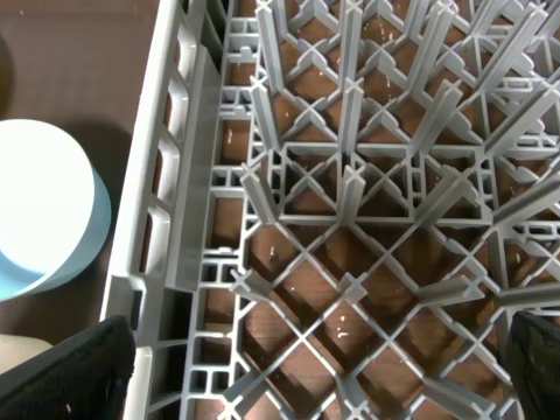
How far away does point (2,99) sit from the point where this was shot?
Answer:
It's 330 millimeters away.
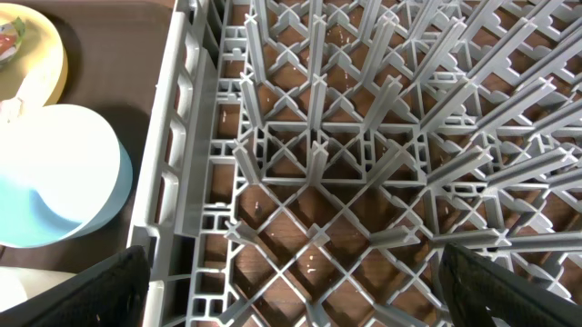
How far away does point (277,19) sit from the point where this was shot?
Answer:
It's 320 millimeters away.
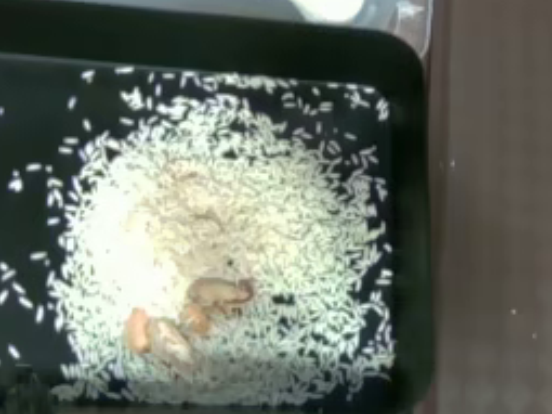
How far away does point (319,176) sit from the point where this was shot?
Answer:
It's 361 millimeters away.
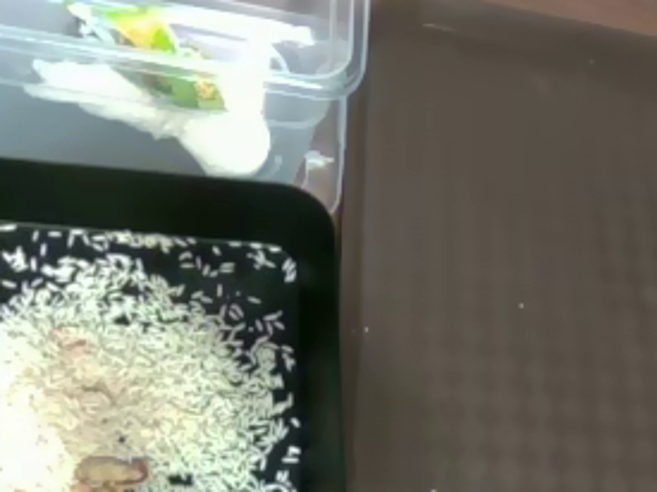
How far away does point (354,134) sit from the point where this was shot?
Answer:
It's 430 millimeters away.
